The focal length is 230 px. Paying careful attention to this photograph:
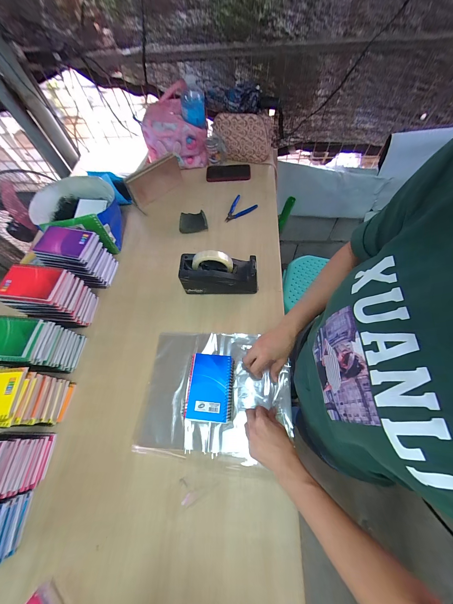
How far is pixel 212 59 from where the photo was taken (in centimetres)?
76.2

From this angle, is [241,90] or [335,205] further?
[335,205]

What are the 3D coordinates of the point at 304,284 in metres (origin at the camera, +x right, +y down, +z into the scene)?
(0.339, -0.076, 0.985)

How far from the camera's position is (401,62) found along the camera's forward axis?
0.819m

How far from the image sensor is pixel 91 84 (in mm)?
858

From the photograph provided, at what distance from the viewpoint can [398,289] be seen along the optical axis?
21.6 cm

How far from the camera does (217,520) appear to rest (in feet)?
1.442

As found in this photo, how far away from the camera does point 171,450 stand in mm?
496

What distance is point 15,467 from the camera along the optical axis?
45.0 centimetres

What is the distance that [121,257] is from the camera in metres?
0.756

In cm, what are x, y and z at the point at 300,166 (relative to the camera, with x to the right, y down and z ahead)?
(36.7, -67.8, 112.6)

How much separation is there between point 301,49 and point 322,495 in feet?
4.165

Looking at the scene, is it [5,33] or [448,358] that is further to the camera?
[5,33]

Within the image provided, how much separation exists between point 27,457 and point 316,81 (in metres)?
1.476

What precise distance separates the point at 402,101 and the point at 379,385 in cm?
128.4

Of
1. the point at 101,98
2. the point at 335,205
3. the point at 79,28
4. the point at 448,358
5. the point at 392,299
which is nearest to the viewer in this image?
the point at 448,358

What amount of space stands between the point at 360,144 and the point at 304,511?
1.394 meters

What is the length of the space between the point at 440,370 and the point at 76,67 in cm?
130.6

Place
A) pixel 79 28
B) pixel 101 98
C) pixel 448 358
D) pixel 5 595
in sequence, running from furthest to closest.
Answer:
pixel 101 98 > pixel 79 28 > pixel 5 595 > pixel 448 358

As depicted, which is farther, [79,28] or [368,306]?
[79,28]

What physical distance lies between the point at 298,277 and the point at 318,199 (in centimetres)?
47.8

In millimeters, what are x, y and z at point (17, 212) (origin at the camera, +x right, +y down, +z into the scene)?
(-878, -375, 948)

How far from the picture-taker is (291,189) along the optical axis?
3.903ft
